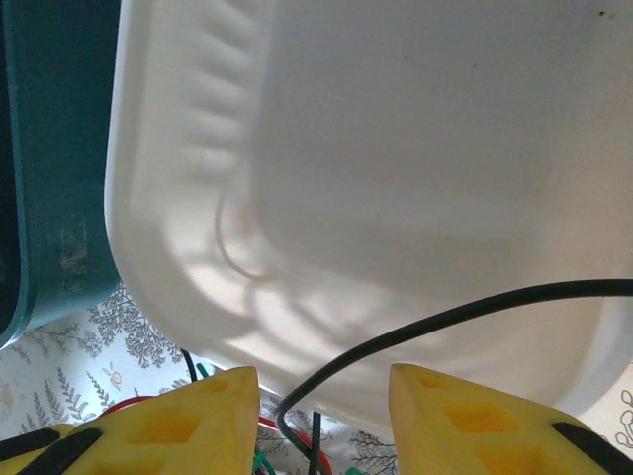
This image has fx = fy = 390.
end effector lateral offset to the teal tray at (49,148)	Left by 11.9 cm.
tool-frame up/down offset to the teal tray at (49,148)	Up by 3.6 cm.
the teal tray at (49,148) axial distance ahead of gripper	10.1 cm.
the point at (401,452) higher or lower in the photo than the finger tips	Lower.
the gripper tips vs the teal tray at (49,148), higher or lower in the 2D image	Lower.
